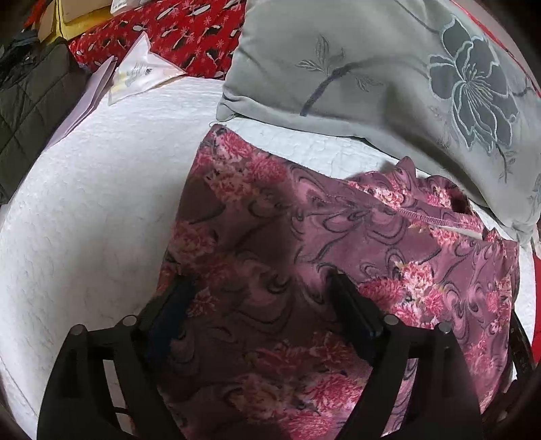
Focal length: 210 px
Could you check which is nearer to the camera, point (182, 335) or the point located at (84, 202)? Point (182, 335).
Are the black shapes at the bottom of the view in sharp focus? No, they're blurry.
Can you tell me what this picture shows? A dark maroon floral cloth lies bunched on a white surface in front of a grey pillow with a flower design, with two black gripper fingers in the foreground.
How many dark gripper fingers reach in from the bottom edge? There are two.
